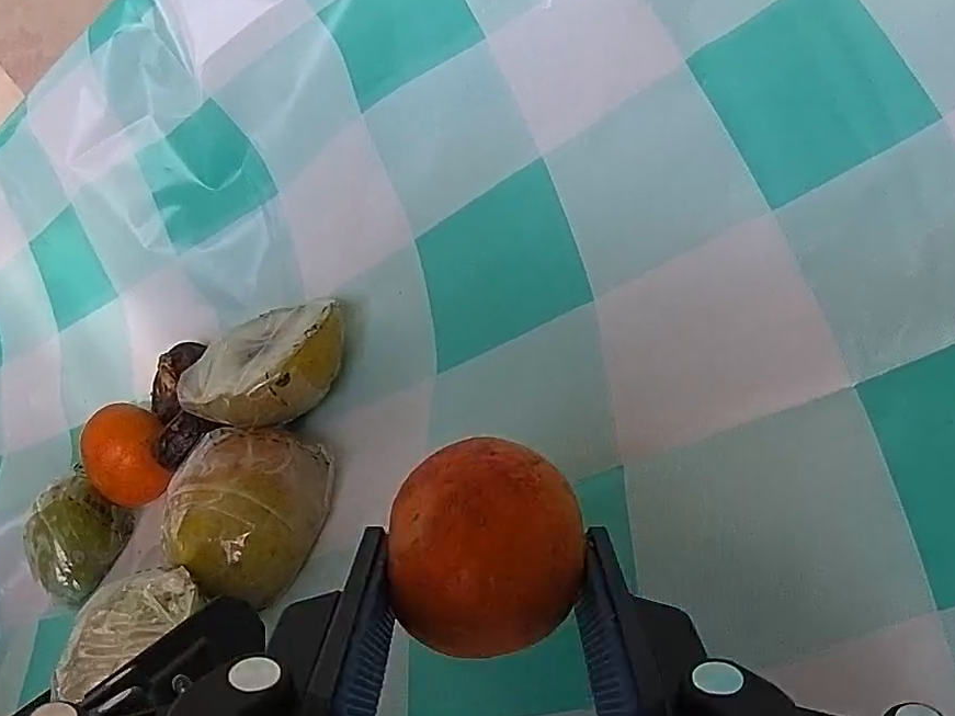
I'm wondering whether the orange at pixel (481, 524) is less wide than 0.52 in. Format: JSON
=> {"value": false}
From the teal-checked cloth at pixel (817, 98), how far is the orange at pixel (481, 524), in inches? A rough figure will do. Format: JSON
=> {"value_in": 6}
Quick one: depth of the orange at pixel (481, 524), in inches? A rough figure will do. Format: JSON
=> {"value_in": 4}
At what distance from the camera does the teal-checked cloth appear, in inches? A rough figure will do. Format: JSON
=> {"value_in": 6}
